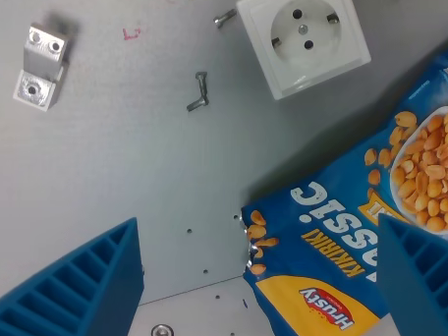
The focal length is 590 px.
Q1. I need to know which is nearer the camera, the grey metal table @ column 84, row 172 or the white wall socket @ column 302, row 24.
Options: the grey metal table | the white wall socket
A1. the white wall socket

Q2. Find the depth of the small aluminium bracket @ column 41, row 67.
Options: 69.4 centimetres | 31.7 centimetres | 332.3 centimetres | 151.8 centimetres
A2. 31.7 centimetres

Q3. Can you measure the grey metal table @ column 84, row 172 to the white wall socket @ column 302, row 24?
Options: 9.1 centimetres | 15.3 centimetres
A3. 15.3 centimetres

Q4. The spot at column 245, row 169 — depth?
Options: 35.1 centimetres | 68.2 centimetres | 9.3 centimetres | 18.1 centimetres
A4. 35.1 centimetres

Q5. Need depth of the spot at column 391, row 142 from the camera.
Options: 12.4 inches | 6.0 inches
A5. 12.4 inches

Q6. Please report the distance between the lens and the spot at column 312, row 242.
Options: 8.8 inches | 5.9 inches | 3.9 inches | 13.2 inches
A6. 13.2 inches

